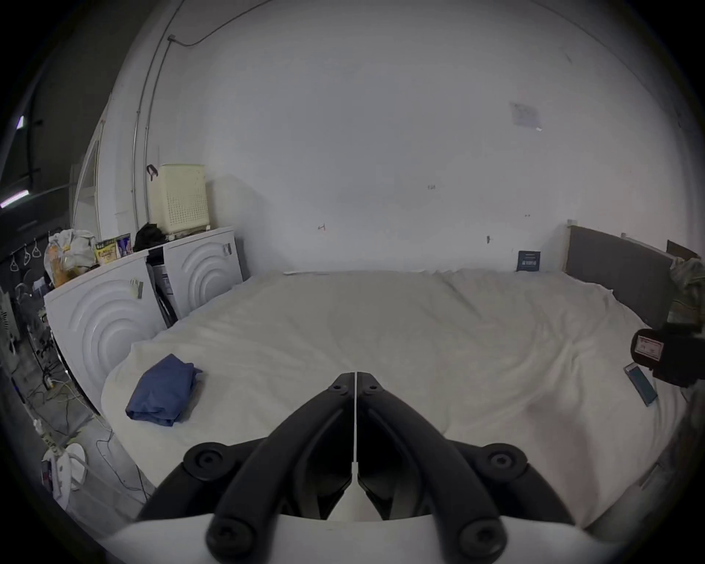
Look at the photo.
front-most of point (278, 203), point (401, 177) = point (401, 177)
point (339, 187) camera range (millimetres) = 1116
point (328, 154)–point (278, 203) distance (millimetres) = 445
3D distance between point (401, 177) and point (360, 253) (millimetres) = 498
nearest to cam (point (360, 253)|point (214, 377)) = point (214, 377)
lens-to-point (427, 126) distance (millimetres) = 887
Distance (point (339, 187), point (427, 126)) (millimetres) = 619
